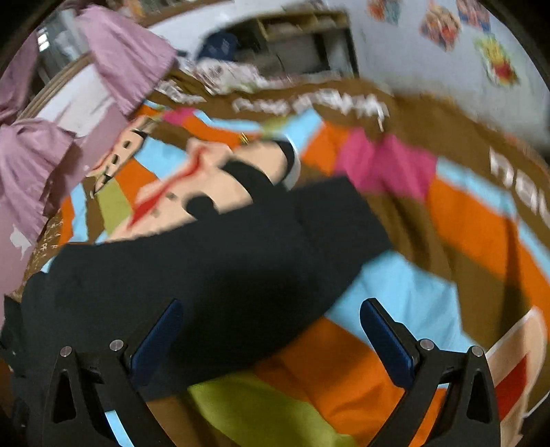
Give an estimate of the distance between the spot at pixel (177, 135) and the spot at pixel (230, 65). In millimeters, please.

~460 mm

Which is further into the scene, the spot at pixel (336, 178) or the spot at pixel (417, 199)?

the spot at pixel (336, 178)

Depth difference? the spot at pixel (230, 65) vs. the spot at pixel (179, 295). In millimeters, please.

~407 mm

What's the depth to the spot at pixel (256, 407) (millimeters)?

~132 mm

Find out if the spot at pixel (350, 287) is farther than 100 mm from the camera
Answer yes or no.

yes

